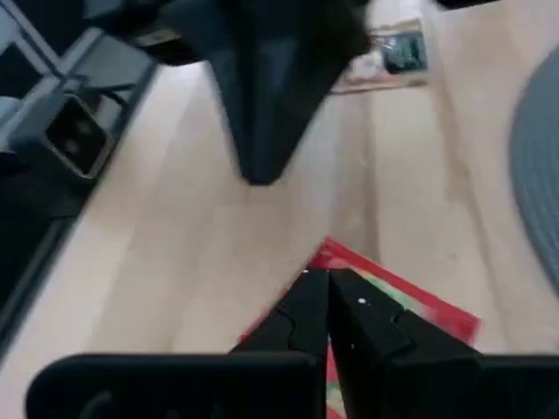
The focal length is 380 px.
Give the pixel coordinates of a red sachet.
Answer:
[417,305]

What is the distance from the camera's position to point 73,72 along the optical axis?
249.6cm

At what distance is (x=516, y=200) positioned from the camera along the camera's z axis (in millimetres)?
178

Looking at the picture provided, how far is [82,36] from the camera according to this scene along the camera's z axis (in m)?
2.674

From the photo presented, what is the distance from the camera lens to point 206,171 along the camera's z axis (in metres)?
0.244

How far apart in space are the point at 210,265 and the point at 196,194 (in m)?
0.054

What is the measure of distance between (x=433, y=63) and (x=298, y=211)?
0.147 metres

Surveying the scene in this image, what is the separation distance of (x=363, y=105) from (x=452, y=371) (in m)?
0.227

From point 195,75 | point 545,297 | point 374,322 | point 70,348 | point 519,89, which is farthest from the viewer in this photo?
point 195,75

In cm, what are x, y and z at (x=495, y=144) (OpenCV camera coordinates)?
(11.7, -3.5, 20.1)

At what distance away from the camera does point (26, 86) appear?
224.8cm

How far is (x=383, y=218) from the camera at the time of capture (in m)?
0.191

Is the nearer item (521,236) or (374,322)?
(374,322)

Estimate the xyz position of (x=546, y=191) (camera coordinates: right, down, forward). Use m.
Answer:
(0.128, -0.009, 0.176)

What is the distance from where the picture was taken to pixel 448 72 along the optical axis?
246mm

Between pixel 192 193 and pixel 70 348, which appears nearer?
pixel 70 348

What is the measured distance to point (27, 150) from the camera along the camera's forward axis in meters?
0.225

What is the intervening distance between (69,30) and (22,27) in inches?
14.09
